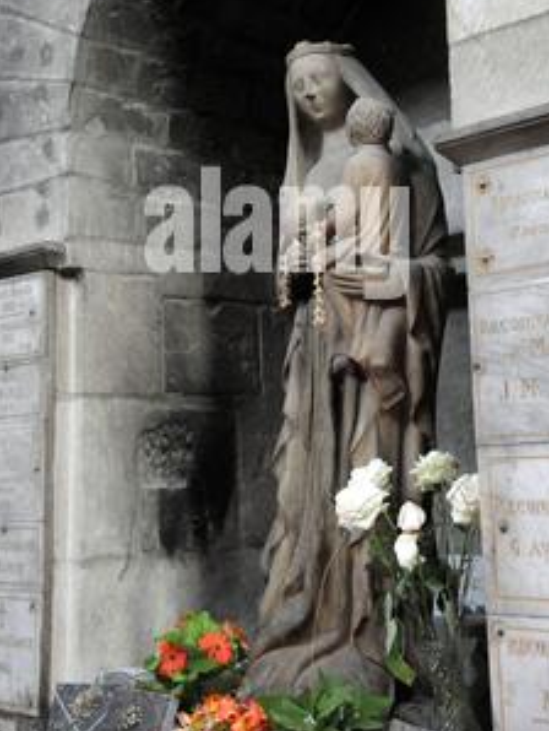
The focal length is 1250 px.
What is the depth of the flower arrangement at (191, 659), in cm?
351.2
